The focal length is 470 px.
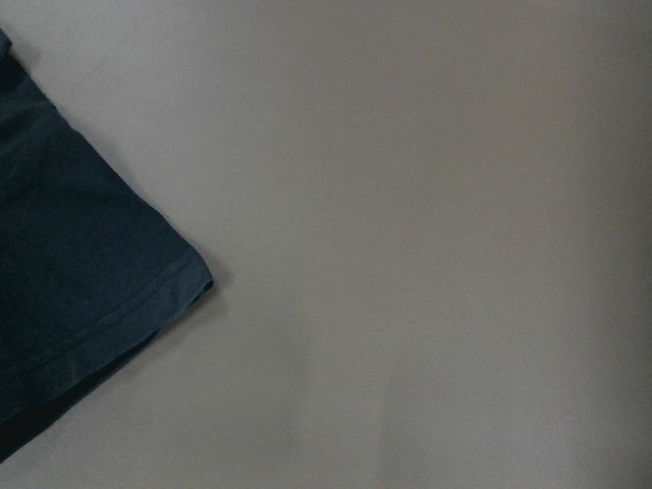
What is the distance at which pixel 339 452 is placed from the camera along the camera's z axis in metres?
0.232

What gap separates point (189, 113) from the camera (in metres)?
0.290

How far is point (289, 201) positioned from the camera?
0.905 ft

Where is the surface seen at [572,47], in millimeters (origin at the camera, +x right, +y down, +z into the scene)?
(174, -139, 333)

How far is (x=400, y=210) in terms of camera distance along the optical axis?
0.279 metres

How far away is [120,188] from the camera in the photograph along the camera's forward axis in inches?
10.39

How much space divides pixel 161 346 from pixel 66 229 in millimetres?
84

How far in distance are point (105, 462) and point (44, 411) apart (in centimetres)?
3.8

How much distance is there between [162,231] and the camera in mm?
260

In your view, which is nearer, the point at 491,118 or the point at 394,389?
the point at 394,389

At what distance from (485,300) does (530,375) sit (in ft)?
0.149

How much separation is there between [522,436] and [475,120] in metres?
0.190

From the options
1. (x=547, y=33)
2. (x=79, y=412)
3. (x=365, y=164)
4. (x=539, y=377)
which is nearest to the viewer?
(x=79, y=412)

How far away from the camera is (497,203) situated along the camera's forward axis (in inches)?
11.26

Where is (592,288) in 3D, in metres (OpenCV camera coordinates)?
(0.153, 0.026, 0.272)

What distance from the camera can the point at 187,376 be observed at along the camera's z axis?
239mm

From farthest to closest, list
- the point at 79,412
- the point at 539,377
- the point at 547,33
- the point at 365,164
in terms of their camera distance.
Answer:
the point at 547,33
the point at 365,164
the point at 539,377
the point at 79,412

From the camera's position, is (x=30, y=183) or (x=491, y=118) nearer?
(x=30, y=183)

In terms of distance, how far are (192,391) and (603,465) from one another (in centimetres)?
21.3

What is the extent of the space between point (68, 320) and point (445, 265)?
0.203 metres

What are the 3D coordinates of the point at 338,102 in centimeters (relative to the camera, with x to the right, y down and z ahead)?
(0.7, -9.0, 30.2)

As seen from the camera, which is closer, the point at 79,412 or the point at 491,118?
the point at 79,412

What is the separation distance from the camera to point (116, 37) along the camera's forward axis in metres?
0.305
